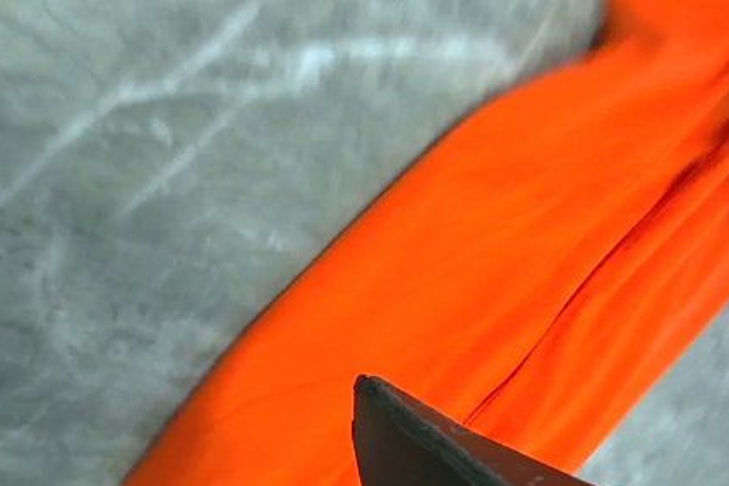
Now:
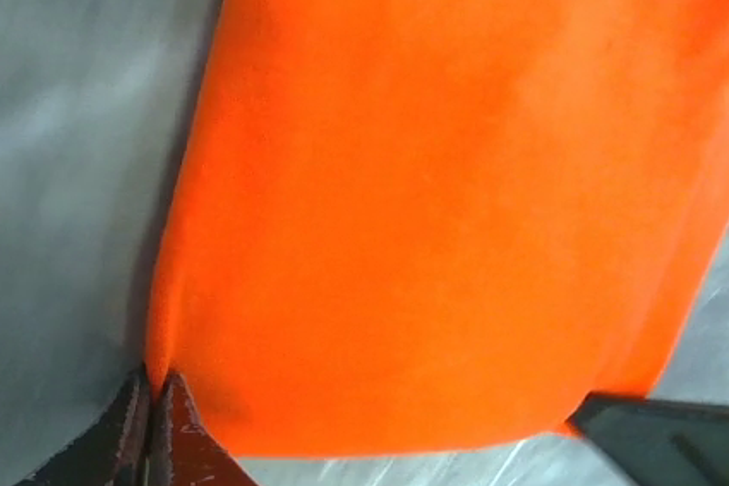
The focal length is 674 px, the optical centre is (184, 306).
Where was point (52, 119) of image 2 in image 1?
[408, 49]
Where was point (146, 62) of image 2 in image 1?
[455, 44]
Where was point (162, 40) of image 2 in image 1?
[466, 37]
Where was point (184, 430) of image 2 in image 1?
on the gripper
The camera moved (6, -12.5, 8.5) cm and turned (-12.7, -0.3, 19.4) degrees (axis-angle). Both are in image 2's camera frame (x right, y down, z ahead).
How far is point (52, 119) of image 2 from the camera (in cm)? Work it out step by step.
Same point in image 1: (408, 49)
Lens distortion: small
Without the rotation = (408, 49) rotated by (12.7, 0.3, -19.4) degrees = (303, -212)
Parallax in y = -212 - 119 = -331 px
Pixels from centre = -212 - 306 = -518 px
Depth = (focal length * move down - pixels from centre * move ahead) / parallax = (674 * (-12.5) - (-518) * 8.5) / (-331) = (-8425 - (-4403)) / (-331) = -4022 / (-331) = 12.2 cm
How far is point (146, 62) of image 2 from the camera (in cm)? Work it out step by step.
Same point in image 1: (455, 44)
Lens distortion: small
Without the rotation = (455, 44) rotated by (12.7, 0.3, -19.4) degrees = (353, -238)
Parallax in y = -238 - 62 = -300 px
Pixels from centre = -238 - 306 = -544 px
Depth = (focal length * move down - pixels from centre * move ahead) / parallax = (674 * (-12.5) - (-544) * 8.5) / (-300) = (-8425 - (-4624)) / (-300) = -3801 / (-300) = 12.7 cm
